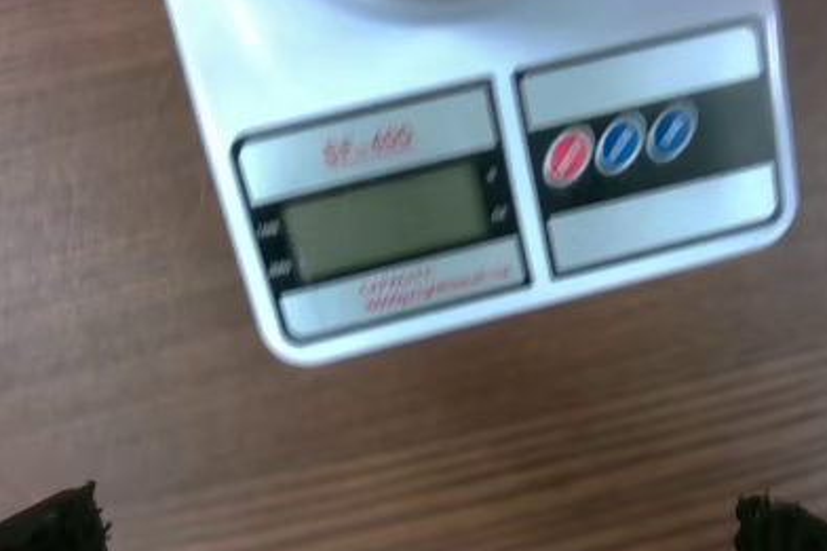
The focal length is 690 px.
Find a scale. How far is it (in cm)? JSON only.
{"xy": [501, 153], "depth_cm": 17.7}
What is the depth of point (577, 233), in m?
0.183
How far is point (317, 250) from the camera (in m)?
0.177
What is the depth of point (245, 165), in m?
0.170
